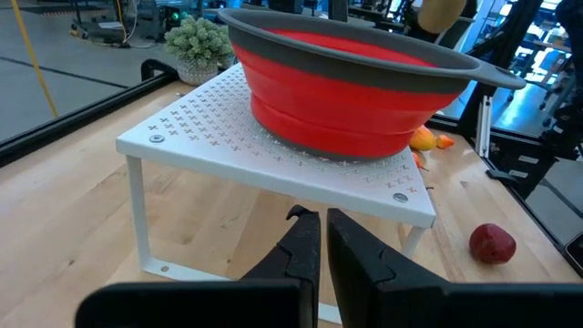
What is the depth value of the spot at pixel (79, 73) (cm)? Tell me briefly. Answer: The depth of the spot at pixel (79, 73) is 293.4 centimetres.
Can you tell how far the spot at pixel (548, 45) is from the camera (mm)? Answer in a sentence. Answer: The spot at pixel (548, 45) lies at roughly 4042 millimetres from the camera.
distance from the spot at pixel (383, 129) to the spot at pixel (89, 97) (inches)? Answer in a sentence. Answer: The actual distance between the spot at pixel (383, 129) and the spot at pixel (89, 97) is close to 117.6 inches.
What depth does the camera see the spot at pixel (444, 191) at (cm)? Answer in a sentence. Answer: Looking through the camera, the spot at pixel (444, 191) is about 49.1 centimetres away.
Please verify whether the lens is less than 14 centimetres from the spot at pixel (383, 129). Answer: No
